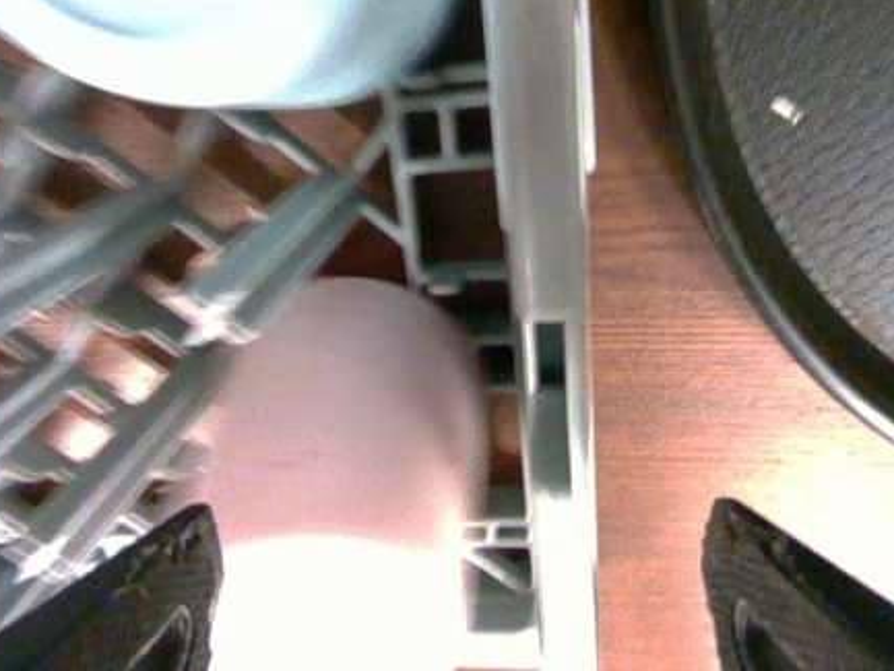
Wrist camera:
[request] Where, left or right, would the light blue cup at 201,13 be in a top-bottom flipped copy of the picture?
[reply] Left.
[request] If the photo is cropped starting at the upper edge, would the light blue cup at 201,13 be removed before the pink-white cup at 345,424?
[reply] Yes.
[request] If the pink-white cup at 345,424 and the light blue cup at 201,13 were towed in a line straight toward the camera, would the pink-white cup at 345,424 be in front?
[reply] No.
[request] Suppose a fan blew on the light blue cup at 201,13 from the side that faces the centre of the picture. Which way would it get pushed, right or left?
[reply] Left.
